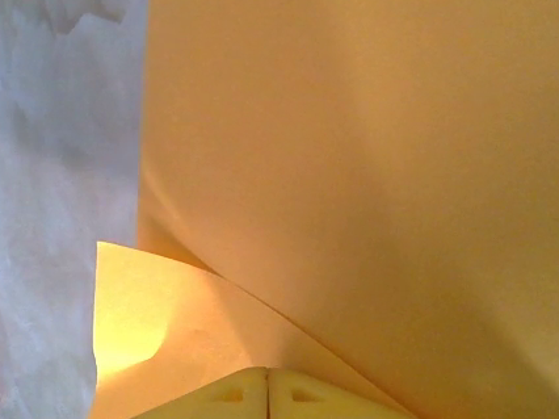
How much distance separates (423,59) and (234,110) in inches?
1.48

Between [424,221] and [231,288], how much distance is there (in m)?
0.04

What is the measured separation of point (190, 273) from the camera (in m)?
0.11

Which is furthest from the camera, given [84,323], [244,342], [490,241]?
[84,323]

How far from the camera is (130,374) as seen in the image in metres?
0.13

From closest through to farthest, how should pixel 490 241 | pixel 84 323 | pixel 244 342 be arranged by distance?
pixel 490 241, pixel 244 342, pixel 84 323

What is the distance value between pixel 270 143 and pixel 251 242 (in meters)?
0.02

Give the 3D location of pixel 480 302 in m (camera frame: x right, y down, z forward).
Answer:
(0.026, 0.012, 0.068)

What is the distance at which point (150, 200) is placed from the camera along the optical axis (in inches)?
4.61

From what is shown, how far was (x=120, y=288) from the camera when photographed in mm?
118

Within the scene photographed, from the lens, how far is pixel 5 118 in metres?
0.17

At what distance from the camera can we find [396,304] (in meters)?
0.08

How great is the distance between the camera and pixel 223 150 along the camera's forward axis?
0.10m

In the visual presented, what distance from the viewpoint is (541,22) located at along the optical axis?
58 millimetres

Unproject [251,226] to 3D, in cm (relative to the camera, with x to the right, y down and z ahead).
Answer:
(-0.5, 0.3, 9.5)

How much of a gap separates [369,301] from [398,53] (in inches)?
1.44

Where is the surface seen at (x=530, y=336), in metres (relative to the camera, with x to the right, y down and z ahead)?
(0.031, 0.016, 0.064)

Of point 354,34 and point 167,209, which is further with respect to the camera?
point 167,209

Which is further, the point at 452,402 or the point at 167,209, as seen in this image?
the point at 167,209

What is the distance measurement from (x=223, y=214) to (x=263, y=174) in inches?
0.55

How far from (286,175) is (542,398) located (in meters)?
0.05

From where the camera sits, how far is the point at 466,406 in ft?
0.23
